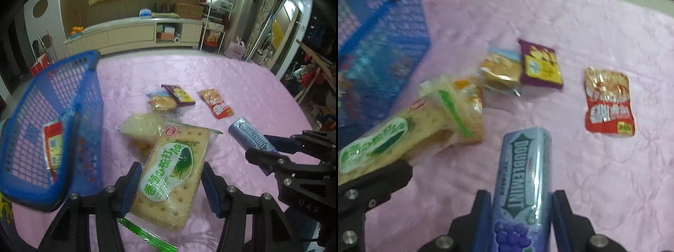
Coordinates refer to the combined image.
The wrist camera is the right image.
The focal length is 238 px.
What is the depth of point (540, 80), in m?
0.28
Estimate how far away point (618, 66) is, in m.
0.30
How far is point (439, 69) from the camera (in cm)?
31.3
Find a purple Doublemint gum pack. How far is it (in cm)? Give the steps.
Position in the image: (523, 194)
Edge pixels: (493, 198), (551, 200)
Size in pixels = sqrt((551 - 493)**2 + (200 - 198)**2) = 58 px
Real size ~ 2.8 cm
Distance = focal length * real size / size in pixels = 238 * 2.8 / 58 = 11.5 cm
